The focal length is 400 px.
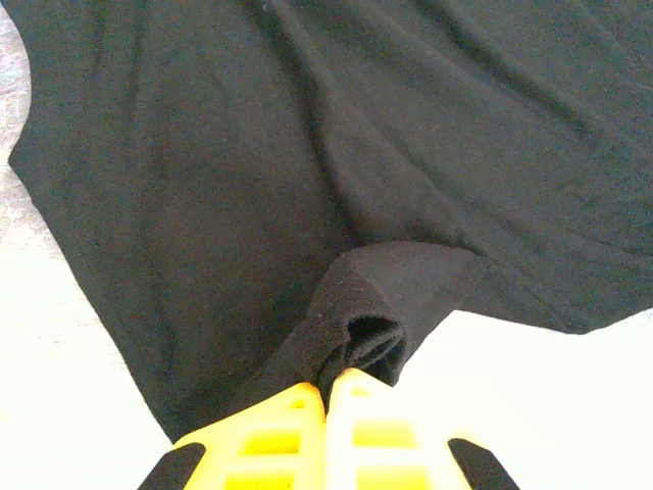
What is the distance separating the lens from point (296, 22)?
0.942 ft

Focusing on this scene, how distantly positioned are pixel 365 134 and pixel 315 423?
244 millimetres

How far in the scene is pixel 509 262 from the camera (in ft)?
0.98

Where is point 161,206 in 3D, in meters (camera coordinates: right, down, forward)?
(-0.100, -0.025, 0.249)

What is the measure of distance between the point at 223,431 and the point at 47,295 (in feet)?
0.69

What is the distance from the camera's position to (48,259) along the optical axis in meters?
0.23

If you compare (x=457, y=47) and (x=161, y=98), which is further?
(x=457, y=47)

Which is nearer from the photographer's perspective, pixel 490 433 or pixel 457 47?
pixel 490 433

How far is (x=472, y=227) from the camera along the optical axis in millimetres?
297

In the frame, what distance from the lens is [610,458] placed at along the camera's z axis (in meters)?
0.30

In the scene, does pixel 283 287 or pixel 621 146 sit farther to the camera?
pixel 621 146

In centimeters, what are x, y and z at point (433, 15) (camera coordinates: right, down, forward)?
(8.8, -18.2, 31.5)

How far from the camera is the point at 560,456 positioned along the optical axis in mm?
288

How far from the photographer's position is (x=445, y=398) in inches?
10.81

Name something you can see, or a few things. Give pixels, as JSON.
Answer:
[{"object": "black cloth", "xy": [372, 327]}]

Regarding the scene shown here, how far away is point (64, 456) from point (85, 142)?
18.2 cm

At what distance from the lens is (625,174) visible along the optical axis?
13.29 inches

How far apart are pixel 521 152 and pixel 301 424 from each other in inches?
12.27
